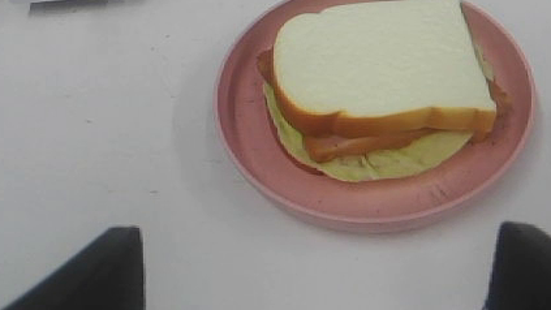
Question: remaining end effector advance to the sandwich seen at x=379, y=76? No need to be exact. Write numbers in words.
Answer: Twenty-eight centimetres.

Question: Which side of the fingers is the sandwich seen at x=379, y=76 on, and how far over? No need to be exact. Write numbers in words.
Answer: Four centimetres right.

